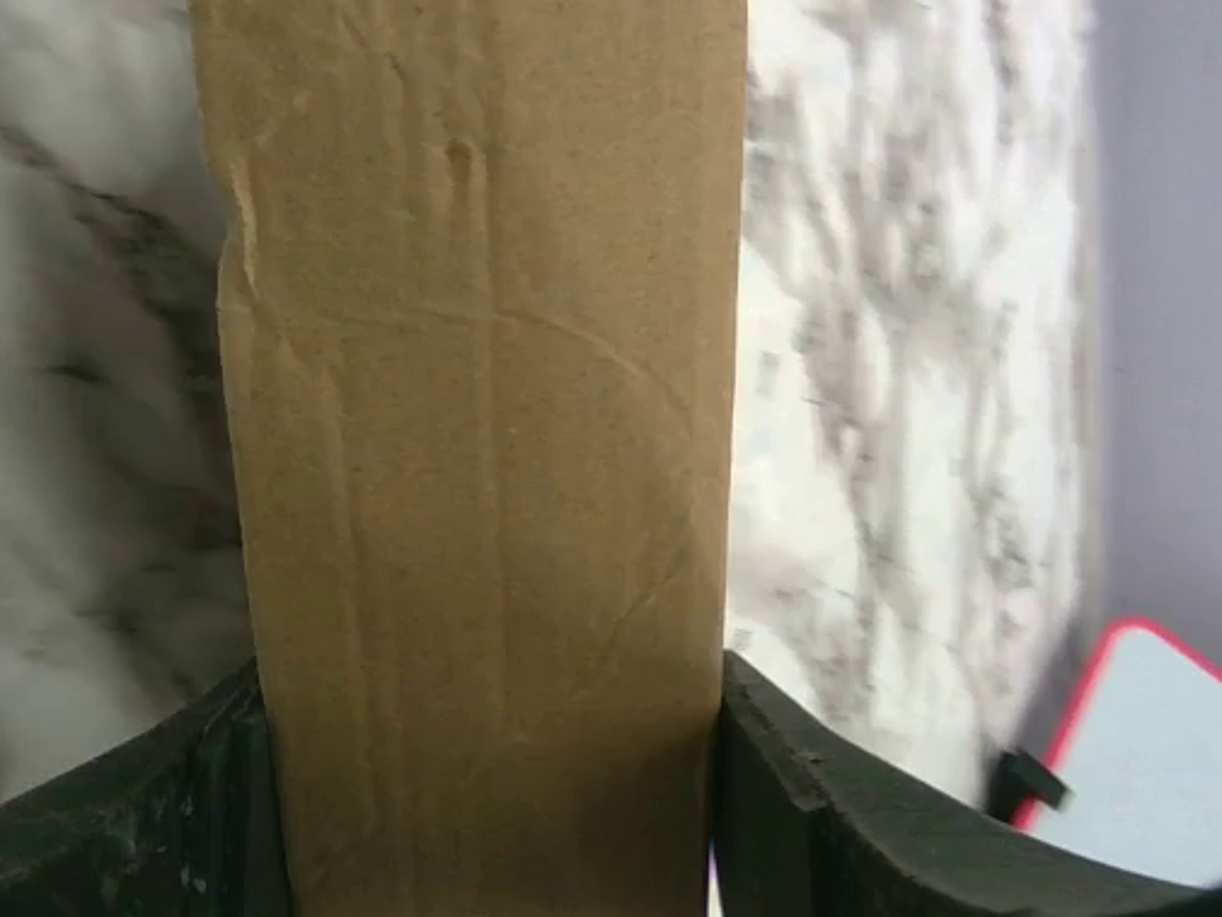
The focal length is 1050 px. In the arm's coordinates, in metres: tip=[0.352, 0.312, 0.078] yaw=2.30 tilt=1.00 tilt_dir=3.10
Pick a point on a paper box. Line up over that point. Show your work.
Paper box: at (480, 555)
Going straight down, the gripper lands at: (265, 590)
Offset right in the picture ≈ -0.024 m, after correcting for the viewing angle (in raw pixels, the point is right of the landing spot)
Offset up in the picture ≈ 0.024 m
Picture right, in the arm's axes = (cos(yaw), sin(yaw)) = (cos(2.30), sin(2.30)) = (-0.666, 0.746)
Picture up, in the arm's axes = (-sin(yaw), cos(yaw)) = (-0.746, -0.666)
Move = offset right × picture right + offset up × picture up = -0.024 × (-0.666, 0.746) + 0.024 × (-0.746, -0.666) = (-0.002, -0.034) m
Goal = tip + move = (0.352, 0.312) + (-0.002, -0.034) = (0.350, 0.278) m
Length of the move = √((-0.002)² + (-0.034)²) = 0.034 m
Lined up already (within 0.02 m)? 0.034 ≥ 0.02, so no
